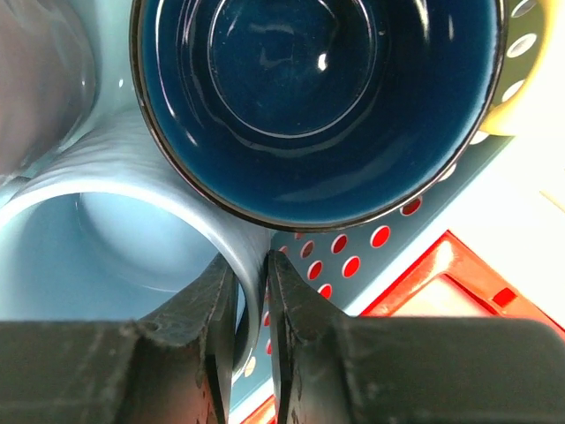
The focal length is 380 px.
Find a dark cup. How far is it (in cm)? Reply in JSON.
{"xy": [315, 99], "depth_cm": 16.3}
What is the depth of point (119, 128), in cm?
13.3
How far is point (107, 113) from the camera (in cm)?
17.1
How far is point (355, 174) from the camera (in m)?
0.120
